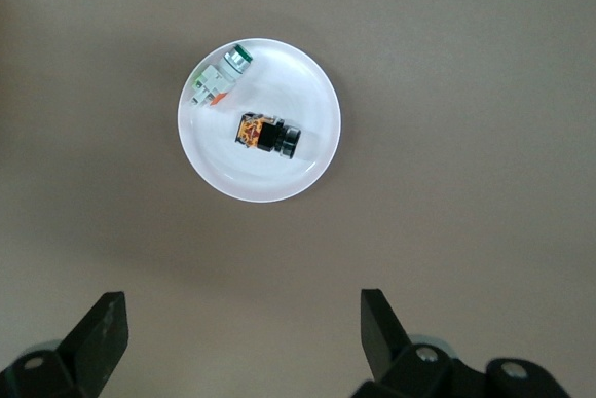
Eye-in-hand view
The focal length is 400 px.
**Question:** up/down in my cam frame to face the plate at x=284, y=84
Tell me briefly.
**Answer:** Should be up.

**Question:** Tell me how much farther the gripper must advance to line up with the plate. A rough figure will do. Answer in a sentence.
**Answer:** I'd say 12 inches.

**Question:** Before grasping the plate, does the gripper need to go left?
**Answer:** No.

